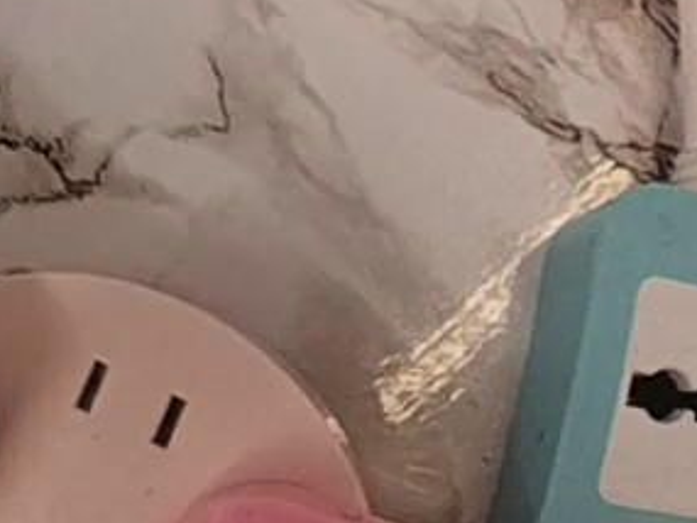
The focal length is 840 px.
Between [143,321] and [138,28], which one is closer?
[143,321]

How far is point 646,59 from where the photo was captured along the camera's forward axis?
0.158 m

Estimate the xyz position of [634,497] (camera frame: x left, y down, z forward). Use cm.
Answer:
(-4.3, 3.4, 11.8)

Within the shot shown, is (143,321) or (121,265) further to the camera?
(121,265)

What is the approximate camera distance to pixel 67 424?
116 millimetres

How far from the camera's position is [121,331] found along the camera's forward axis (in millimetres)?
119

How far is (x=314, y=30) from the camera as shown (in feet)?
0.517

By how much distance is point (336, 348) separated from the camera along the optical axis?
0.491 feet

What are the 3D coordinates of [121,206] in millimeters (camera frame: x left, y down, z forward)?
(42, -10, 152)

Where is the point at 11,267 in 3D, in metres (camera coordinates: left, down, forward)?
(0.063, 0.002, 0.150)

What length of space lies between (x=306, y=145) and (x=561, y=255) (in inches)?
1.97

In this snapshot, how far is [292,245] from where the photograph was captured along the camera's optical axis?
0.498 feet

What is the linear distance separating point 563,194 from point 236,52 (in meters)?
0.067

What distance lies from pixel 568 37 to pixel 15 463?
0.125 metres

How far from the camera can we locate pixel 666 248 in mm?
123

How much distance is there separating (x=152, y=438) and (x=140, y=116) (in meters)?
0.066

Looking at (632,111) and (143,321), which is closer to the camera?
(143,321)

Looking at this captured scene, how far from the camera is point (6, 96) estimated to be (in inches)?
6.07

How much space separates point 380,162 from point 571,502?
7.0 cm

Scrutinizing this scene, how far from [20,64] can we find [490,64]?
9.2 cm

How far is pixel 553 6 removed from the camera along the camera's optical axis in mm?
159
